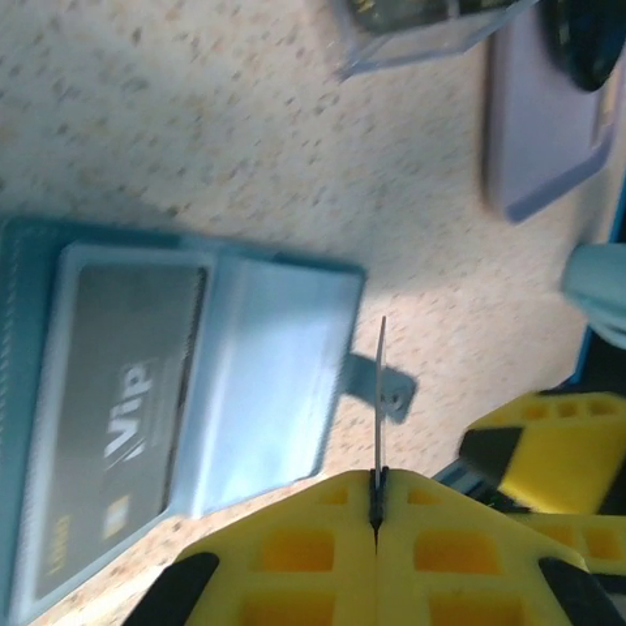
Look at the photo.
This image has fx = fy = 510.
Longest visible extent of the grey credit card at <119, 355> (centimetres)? 8.7
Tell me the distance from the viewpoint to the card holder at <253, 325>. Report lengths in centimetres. 18.5
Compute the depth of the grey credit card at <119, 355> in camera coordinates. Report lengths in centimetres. 13.9
